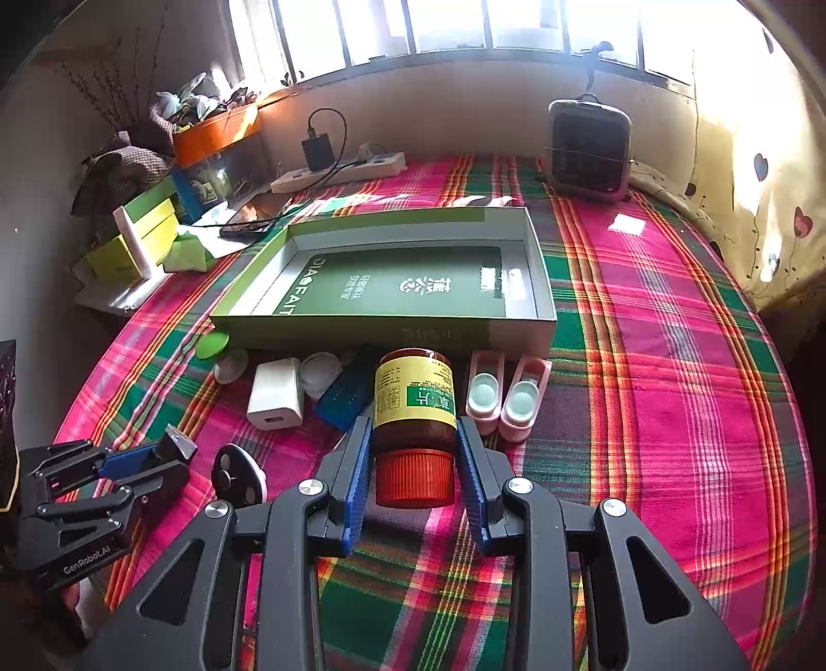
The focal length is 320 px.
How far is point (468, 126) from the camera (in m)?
0.481
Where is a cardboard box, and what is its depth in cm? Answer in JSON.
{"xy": [451, 280], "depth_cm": 24.9}
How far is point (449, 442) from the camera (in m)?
0.105
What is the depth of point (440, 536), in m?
0.127
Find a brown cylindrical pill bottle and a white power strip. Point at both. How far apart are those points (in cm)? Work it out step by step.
Brown cylindrical pill bottle: at (414, 427), depth: about 10.3 cm
White power strip: at (382, 164), depth: about 46.1 cm
Gap across the image: about 32.9 cm
Depth gap = 46.1 - 10.3 = 35.8 cm
Straight-line distance = sqrt(gap across the image^2 + depth gap^2) = sqrt(32.9^2 + 35.8^2) = 48.6 cm
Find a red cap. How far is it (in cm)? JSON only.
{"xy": [411, 478], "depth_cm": 9.4}
